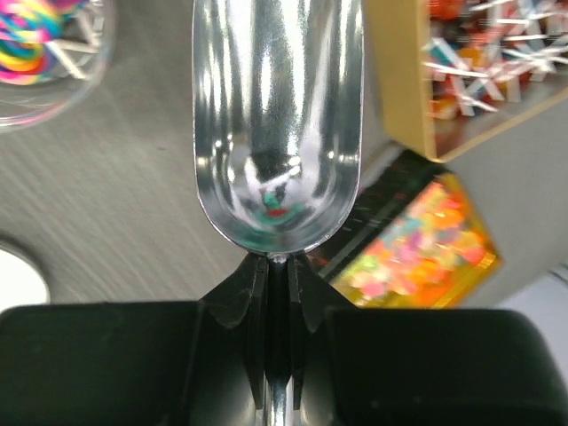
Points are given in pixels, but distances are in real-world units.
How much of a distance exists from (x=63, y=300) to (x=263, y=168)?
185 mm

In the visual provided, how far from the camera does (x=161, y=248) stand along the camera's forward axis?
0.761 ft

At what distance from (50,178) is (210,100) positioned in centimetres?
12.2

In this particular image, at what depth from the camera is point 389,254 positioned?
0.306 meters

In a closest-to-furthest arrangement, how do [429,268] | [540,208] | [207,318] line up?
[207,318] < [429,268] < [540,208]

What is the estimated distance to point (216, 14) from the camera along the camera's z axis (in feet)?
0.356

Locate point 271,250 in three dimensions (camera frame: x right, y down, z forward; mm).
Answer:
(-5, 13, 119)

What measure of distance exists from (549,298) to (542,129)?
14.09 inches

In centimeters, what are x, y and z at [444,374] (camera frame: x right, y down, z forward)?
(1.4, 1.4, 3.0)

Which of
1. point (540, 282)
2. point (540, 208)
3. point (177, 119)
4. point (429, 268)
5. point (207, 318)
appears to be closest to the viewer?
point (207, 318)

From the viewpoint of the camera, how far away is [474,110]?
0.249 metres

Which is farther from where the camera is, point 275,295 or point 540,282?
point 540,282

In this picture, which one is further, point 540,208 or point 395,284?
point 540,208

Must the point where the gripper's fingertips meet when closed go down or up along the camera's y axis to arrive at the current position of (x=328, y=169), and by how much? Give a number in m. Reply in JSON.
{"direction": "up", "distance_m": 0.033}

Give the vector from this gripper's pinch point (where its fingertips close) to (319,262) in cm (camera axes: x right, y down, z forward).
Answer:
(2.7, 1.7, 9.9)

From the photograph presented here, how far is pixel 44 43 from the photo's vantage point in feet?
0.452

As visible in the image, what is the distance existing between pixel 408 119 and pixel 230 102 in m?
0.140

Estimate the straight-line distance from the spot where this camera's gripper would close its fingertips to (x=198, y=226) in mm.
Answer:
102

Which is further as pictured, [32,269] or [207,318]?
[32,269]

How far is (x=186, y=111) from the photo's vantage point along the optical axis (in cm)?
19.2

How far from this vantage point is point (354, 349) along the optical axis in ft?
0.111

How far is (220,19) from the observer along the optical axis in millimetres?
109

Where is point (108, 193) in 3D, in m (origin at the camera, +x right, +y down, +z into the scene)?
(-0.102, -0.011, 0.199)

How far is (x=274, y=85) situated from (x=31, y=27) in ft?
0.310

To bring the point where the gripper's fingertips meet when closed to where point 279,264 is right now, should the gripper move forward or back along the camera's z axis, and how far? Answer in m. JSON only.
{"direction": "back", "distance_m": 0.034}

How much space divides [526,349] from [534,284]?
679 mm

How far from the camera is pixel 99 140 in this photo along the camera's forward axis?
0.182m
